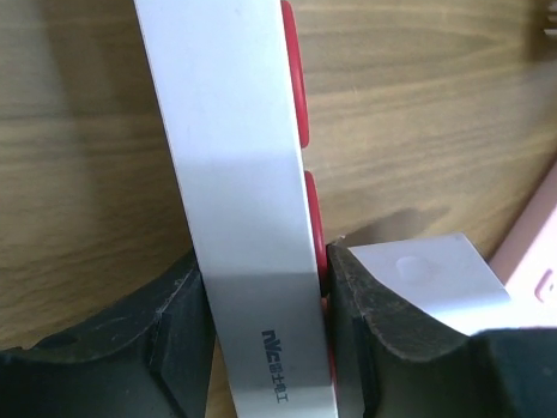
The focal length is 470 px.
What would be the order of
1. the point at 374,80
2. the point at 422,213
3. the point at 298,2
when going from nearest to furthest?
1. the point at 298,2
2. the point at 374,80
3. the point at 422,213

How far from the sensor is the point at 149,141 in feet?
0.448

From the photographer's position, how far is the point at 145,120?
134 millimetres

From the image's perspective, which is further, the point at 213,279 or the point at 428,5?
the point at 428,5

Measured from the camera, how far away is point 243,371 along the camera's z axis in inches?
5.05

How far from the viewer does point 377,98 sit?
186 mm

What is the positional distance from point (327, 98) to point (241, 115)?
0.079 m

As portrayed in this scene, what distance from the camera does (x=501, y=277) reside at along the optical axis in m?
0.250

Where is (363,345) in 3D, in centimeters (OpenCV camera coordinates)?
(1.4, 2.3, 7.9)

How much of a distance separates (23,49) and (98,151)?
1.19 inches

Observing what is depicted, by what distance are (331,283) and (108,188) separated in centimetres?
6.8

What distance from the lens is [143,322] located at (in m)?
0.086

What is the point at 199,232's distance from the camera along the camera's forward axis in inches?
4.33

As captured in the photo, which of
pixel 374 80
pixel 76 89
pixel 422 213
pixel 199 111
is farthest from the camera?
pixel 422 213

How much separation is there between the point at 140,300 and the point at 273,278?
33 mm

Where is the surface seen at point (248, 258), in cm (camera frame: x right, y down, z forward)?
(-0.7, 1.2, 11.3)

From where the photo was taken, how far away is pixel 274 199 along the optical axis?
107 millimetres

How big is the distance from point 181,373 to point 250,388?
3.9 cm

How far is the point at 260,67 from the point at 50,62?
0.058 meters

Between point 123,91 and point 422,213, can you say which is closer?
point 123,91

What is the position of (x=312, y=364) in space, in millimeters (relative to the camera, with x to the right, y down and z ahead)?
(9, 42, 128)

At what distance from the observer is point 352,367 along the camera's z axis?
90 mm

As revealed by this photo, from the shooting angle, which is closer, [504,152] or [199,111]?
[199,111]
